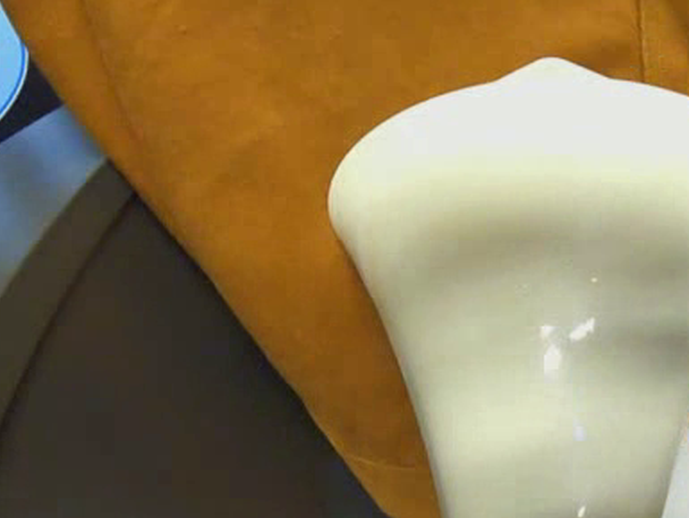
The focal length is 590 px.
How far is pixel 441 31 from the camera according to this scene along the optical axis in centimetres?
13.4

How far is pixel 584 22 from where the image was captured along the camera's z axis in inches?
4.92

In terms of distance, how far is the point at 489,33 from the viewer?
131 mm

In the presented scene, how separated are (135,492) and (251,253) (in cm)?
8.9

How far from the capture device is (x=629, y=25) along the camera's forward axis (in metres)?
0.122

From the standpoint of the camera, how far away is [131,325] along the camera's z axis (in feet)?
0.553

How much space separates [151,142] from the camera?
159mm

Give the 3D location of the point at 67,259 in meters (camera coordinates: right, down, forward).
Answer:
(-0.081, -0.004, 0.155)

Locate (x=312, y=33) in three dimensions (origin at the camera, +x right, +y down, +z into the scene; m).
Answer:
(-0.013, -0.066, 0.142)

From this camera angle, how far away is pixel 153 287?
0.175 metres

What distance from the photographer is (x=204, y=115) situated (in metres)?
0.152

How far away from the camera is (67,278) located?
15.5 cm

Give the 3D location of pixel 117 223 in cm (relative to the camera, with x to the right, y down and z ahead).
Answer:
(-6.9, -1.5, 16.7)
